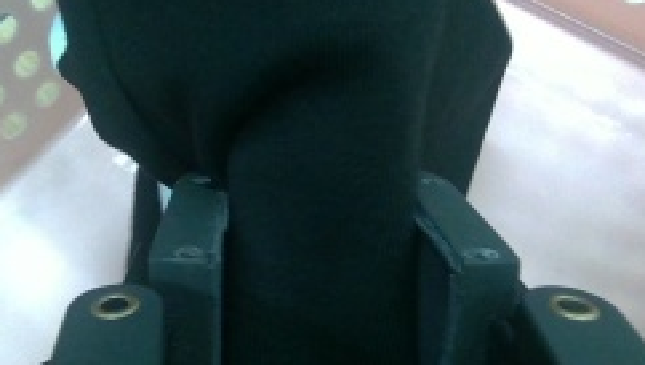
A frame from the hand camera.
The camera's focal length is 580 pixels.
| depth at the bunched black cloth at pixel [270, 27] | 8.1 centimeters |
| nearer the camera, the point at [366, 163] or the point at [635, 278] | the point at [366, 163] |
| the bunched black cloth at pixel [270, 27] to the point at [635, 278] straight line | 15.2 centimeters |
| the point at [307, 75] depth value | 8.1 centimeters |
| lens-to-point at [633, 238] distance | 18.9 centimeters |
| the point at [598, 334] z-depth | 6.9 centimeters |
